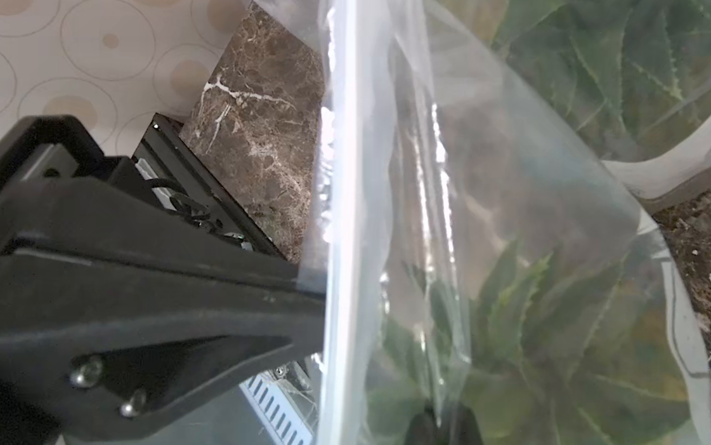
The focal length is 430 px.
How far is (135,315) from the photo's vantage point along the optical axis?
0.368 ft

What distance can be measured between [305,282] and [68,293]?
5.1 centimetres

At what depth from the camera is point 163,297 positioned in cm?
11.5

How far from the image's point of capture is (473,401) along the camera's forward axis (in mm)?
117

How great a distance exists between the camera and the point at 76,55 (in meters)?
0.624

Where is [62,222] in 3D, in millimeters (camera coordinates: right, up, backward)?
(-69, 1, -122)

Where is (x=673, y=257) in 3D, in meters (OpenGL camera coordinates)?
(0.227, -0.024, -0.267)

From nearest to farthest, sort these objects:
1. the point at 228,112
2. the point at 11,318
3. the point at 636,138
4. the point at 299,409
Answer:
1. the point at 11,318
2. the point at 636,138
3. the point at 299,409
4. the point at 228,112

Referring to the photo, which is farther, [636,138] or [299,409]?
[299,409]

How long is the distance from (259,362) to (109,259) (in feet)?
0.155

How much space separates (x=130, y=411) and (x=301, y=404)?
0.335m

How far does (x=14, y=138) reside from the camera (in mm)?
148

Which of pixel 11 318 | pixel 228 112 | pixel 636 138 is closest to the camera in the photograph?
pixel 11 318

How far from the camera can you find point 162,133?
0.697 metres

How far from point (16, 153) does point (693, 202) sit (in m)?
0.358

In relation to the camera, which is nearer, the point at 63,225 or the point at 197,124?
the point at 63,225

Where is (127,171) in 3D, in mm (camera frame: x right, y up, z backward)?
(-76, 17, -167)

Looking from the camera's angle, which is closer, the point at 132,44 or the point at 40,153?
the point at 40,153

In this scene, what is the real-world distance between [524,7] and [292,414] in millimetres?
419

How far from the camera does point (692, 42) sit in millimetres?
113

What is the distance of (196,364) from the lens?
14.4cm

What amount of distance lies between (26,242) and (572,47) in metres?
0.168

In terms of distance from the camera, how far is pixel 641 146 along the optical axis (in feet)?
0.446
